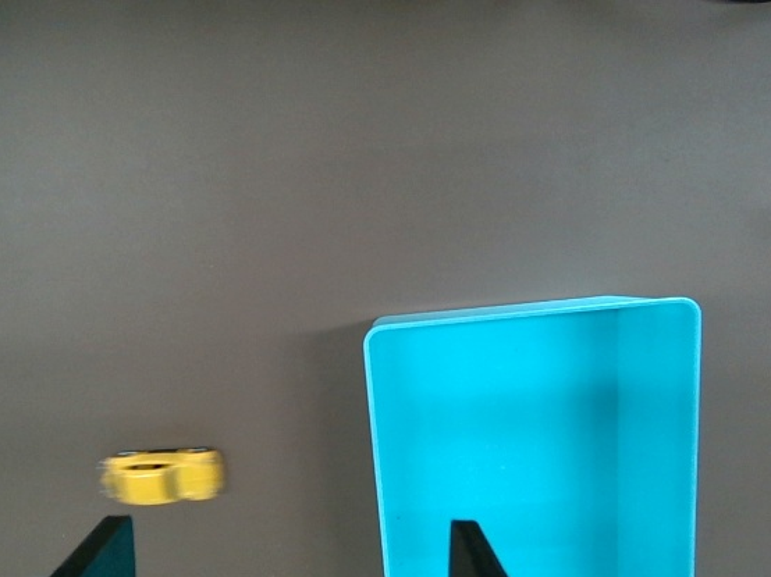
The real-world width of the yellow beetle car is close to 5.0 cm.
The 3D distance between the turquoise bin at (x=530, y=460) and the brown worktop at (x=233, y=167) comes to 38.1 cm.
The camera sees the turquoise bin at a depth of 50.4 cm.
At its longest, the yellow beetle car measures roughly 12.3 cm.
